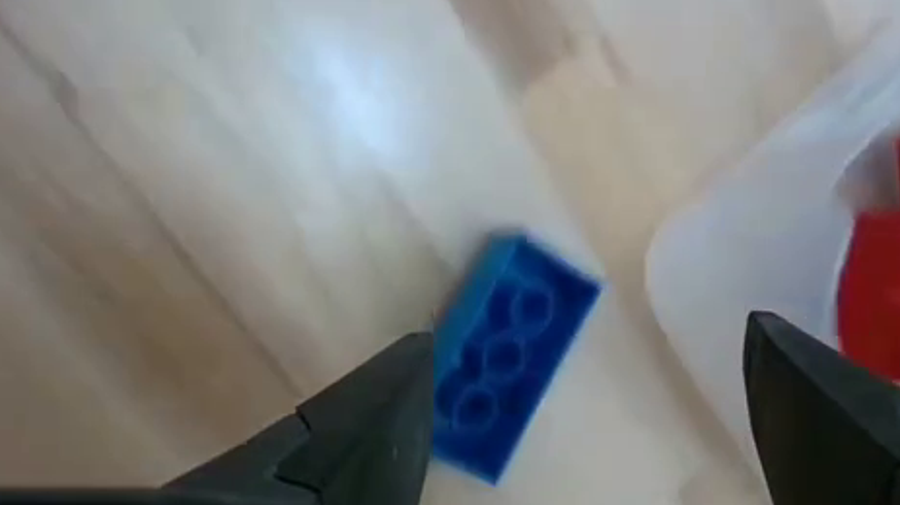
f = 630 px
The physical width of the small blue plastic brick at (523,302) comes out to 3.6 centimetres.
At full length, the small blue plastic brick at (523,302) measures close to 6.6 centimetres.
